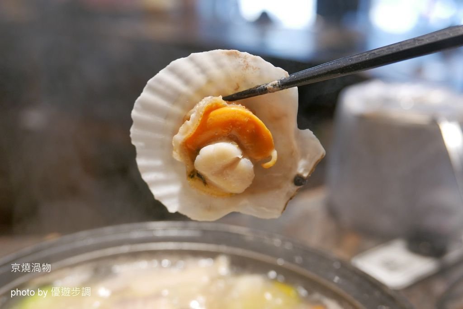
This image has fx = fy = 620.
- Estimate the distance between the camera and the orange scallop roe. In cm, please.
= 22.0
- Which is farther out, the surface at (x=80, y=249) or the surface at (x=199, y=203)?
= surface at (x=80, y=249)
- What's the distance from my viewpoint to the white ridged shell located at (x=183, y=97)? In cm, please.
= 22.7
- I'm checking: the surface at (x=218, y=54) further than 10 centimetres from the camera?
= yes
- Could you estimate how far the surface at (x=211, y=201) is from the camera? In cm, please.
= 23.7
- Could you tell me how far apart the white ridged shell located at (x=183, y=97) and the orange scallop roe located at (x=233, y=132) really are? In cm, please.
= 2.3
